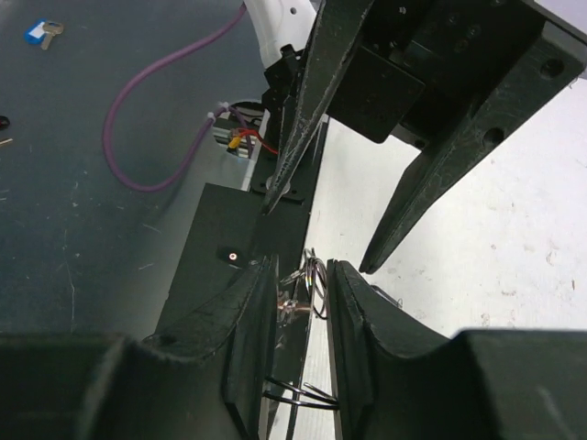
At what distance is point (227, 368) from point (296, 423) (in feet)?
1.210

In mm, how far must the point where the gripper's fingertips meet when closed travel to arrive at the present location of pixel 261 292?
40

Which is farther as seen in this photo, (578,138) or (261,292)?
(578,138)

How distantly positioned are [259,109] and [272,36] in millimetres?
161

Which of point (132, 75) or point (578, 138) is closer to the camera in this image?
point (132, 75)

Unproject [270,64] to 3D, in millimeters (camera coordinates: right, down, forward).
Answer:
(-24, -166, 425)

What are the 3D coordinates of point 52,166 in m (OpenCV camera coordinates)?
(-0.288, -0.064, 0.486)

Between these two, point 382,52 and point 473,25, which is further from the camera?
point 382,52

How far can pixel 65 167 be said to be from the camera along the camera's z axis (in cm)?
48.7

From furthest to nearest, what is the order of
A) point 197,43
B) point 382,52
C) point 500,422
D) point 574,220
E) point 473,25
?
point 197,43
point 574,220
point 382,52
point 473,25
point 500,422

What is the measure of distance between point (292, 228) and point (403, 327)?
0.397 metres

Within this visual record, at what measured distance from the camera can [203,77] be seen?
0.571m

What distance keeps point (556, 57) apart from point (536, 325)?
414mm

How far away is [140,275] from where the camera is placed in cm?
43.9

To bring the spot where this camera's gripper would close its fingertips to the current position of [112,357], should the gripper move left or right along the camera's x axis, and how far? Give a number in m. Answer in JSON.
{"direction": "left", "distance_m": 0.019}

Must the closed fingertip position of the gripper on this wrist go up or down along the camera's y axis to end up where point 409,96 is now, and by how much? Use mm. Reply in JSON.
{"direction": "up", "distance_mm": 79}

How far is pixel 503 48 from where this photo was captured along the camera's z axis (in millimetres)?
158

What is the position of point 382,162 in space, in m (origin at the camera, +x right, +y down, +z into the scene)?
(0.121, -0.078, 0.539)

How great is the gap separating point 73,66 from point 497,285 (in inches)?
24.79

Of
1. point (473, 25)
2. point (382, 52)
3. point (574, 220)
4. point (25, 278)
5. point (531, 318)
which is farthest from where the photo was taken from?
point (574, 220)

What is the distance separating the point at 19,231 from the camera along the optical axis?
1.468 ft

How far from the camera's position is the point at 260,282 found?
11.6 centimetres

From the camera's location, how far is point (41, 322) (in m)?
0.409

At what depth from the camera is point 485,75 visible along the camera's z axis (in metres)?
0.169

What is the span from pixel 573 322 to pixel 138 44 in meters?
0.692

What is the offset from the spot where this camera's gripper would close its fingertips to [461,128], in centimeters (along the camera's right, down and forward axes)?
(6.8, -5.6, 1.5)

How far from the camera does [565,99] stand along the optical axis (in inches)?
24.83
